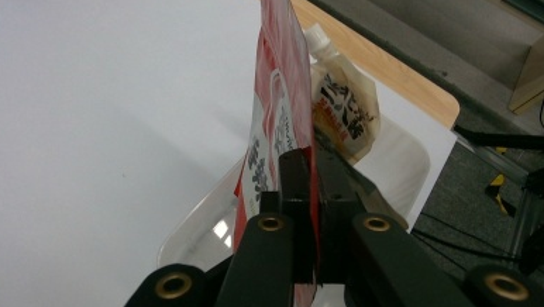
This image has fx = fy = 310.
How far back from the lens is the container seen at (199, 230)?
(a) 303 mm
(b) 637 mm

(a)

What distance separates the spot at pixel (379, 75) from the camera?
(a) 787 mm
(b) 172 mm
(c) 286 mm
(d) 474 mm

(d)

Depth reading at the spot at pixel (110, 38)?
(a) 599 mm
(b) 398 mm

(b)

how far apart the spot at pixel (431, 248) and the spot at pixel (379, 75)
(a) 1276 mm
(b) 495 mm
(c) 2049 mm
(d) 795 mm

(d)

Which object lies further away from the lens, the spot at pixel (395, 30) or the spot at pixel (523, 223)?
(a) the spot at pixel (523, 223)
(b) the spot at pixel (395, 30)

(b)

